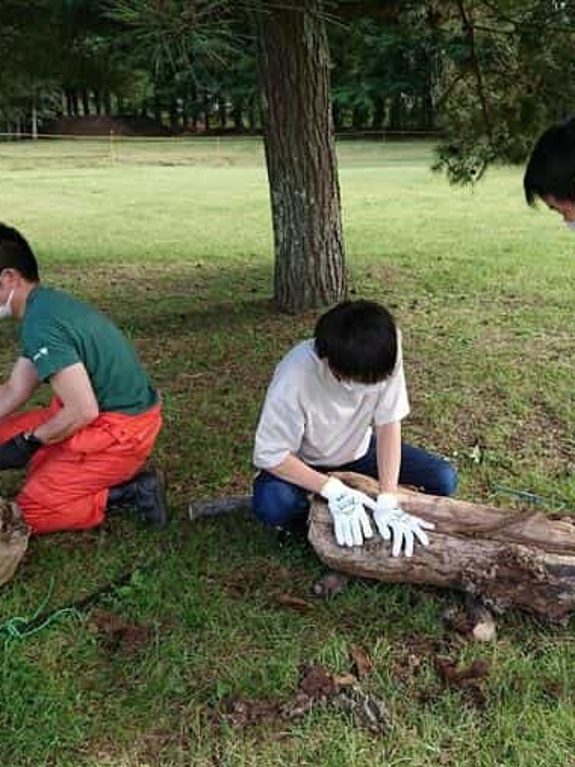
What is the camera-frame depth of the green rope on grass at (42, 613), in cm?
248.0
